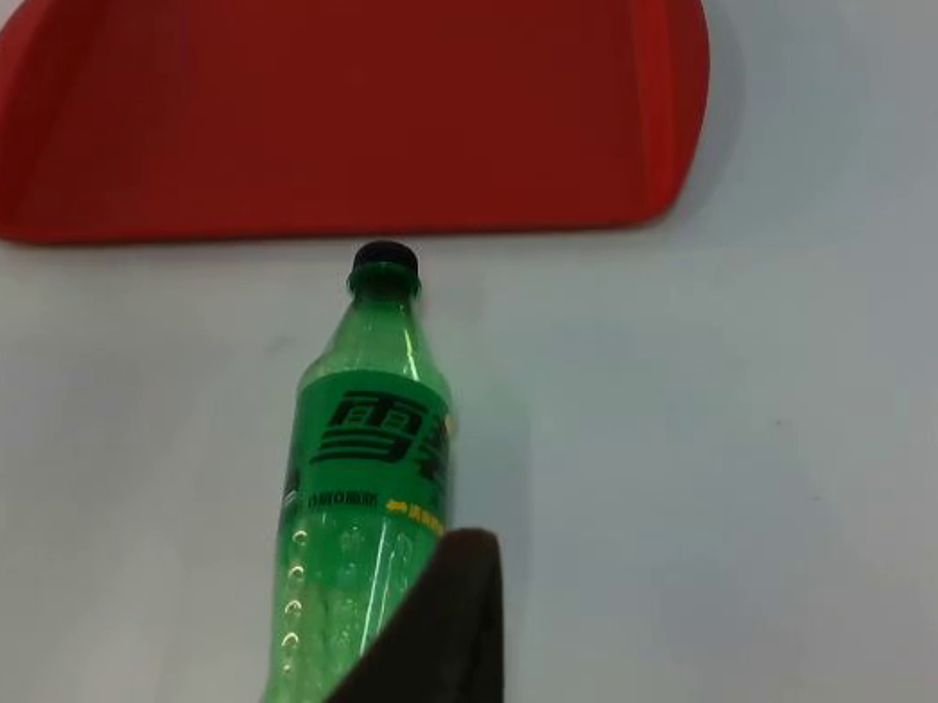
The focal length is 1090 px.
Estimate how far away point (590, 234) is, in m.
0.533
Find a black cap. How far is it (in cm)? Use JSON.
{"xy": [384, 250], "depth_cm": 48.1}
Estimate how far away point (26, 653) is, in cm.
40.6
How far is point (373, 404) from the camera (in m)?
0.401
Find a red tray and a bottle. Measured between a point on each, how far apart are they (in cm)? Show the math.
Red tray: at (420, 76), depth ~ 61.6 cm
Bottle: at (364, 486), depth ~ 37.8 cm
Gap in the image plane ~ 19.2 cm
Depth gap = 61.6 - 37.8 = 23.8 cm
Distance = sqrt(gap in the image plane**2 + depth gap**2) = sqrt(19.2**2 + 23.8**2) = 30.6 cm
